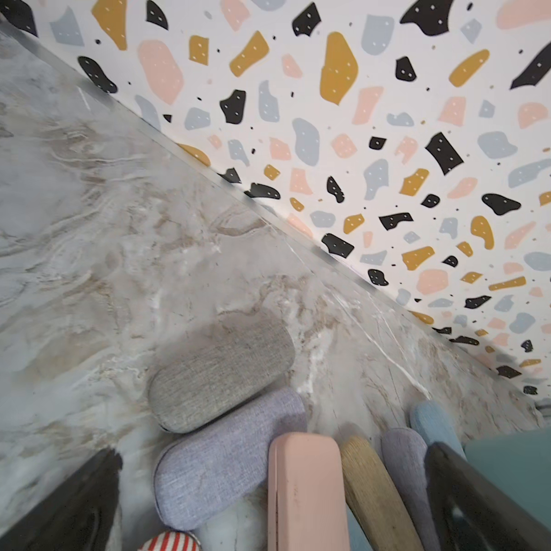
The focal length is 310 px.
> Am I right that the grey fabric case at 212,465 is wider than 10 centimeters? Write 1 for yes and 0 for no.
0
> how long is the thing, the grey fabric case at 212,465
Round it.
roughly 15 centimeters
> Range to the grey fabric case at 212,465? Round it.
roughly 25 centimeters
